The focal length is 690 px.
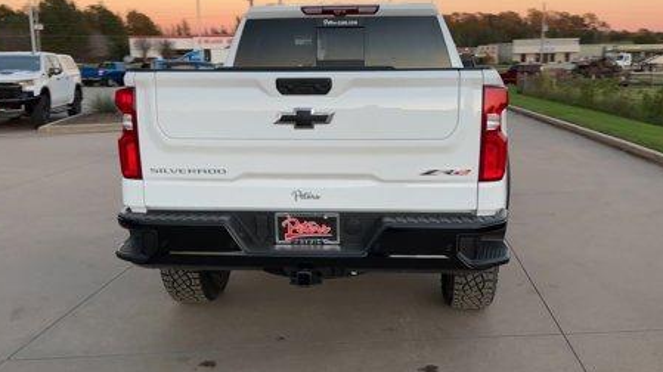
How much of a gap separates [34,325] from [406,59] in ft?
11.0

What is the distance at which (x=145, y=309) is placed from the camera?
190 inches

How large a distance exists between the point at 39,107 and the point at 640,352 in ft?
51.6

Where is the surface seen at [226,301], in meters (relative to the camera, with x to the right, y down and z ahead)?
(-0.75, 0.83, 4.96)

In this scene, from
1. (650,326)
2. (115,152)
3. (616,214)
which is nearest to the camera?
(650,326)

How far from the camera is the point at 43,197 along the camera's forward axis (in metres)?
8.66

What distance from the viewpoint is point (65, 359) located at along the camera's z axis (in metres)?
4.03

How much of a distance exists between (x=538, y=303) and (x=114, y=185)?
20.9ft

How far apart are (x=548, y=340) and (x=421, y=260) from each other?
1.13 meters

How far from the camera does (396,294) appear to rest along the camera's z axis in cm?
503

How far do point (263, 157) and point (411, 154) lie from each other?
2.51 ft

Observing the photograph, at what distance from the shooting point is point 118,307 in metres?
4.85

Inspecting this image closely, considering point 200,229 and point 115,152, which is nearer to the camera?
point 200,229

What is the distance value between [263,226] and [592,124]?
12.6 metres

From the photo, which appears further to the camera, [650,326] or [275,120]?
[650,326]

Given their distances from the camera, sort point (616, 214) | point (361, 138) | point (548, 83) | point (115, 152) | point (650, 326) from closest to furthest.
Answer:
point (361, 138) → point (650, 326) → point (616, 214) → point (115, 152) → point (548, 83)

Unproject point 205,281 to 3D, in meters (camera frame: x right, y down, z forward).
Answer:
(-0.87, 0.66, 4.79)

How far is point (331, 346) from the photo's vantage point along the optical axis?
164 inches

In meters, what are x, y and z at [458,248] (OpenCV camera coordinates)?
(0.65, 0.32, 3.55)

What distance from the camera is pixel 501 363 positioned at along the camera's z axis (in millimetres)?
3857

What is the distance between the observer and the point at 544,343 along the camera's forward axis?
411cm

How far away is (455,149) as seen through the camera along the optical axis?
11.5ft
